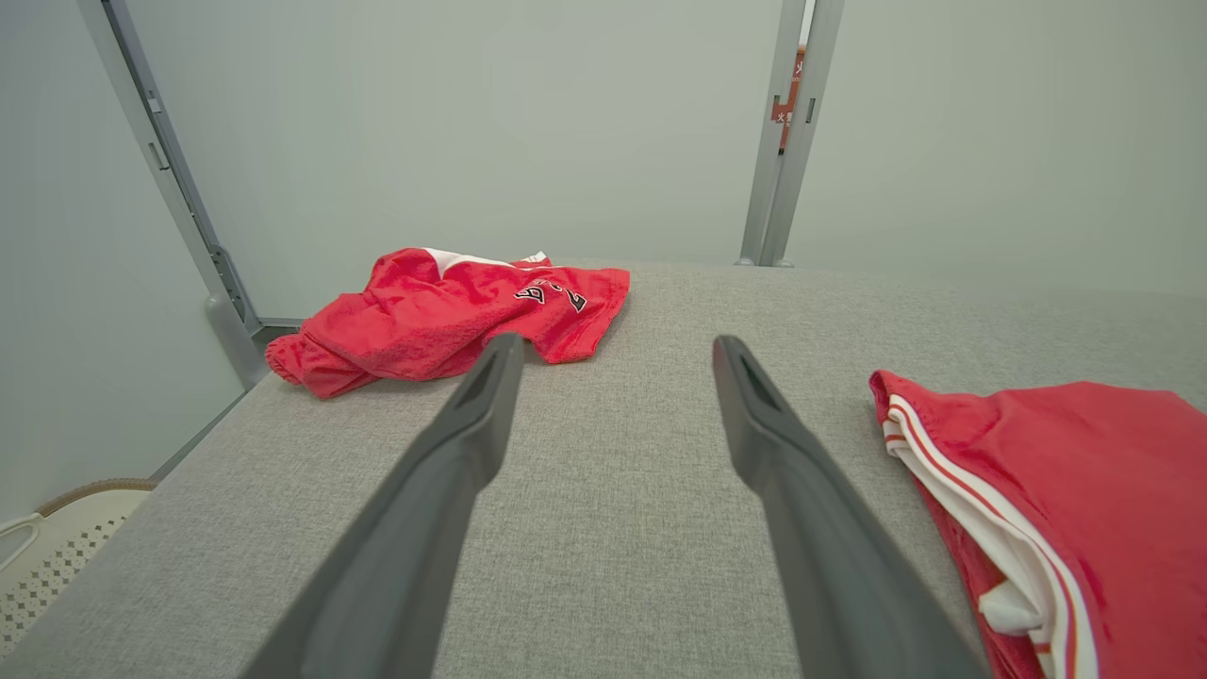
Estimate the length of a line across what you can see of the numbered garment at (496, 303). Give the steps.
Actual size: about 24.2 cm
Edge pixels: (298, 333), (628, 284)
Size in the image = sqrt((628 - 298)^2 + (333 - 284)^2) = 334 px
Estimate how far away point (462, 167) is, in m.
0.748
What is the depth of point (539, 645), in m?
0.191
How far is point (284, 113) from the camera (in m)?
0.715
